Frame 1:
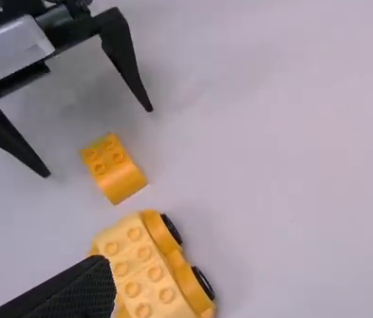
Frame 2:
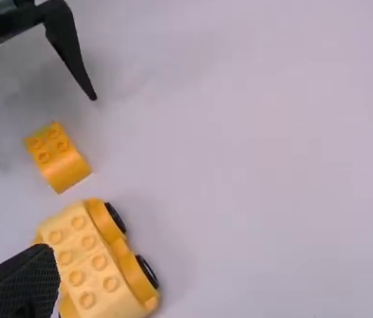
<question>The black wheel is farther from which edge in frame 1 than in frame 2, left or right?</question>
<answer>left</answer>
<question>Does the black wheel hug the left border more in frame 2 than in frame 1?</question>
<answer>yes</answer>
